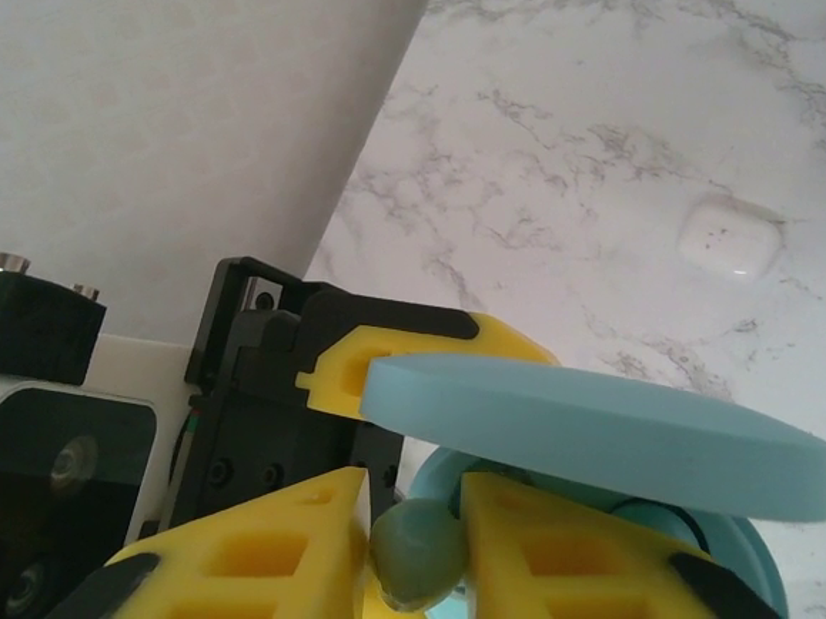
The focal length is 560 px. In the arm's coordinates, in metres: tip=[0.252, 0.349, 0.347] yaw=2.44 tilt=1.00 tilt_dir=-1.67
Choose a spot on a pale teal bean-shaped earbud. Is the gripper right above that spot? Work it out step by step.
Pale teal bean-shaped earbud: at (418, 544)
Spot straight below the gripper: (416, 494)
Gap right in the image ≈ 0.006 m
Gap up in the image ≈ -0.007 m
Image right, in the arm's axes = (cos(yaw), sin(yaw)) = (cos(2.44), sin(2.44)) = (-0.764, 0.645)
Image up, in the arm's axes = (-sin(yaw), cos(yaw)) = (-0.645, -0.764)
Move = gap right × image right + gap up × image up = 0.006 × (-0.764, 0.645) + (-0.007) × (-0.645, -0.764) = (0.000, 0.009) m
New position = tip + move = (0.252, 0.349) + (0.000, 0.009) = (0.252, 0.358) m
Length of the move = √(0.000² + 0.009²) = 0.009 m
Lined up (within 0.02 m)? 0.009 < 0.02, so yes
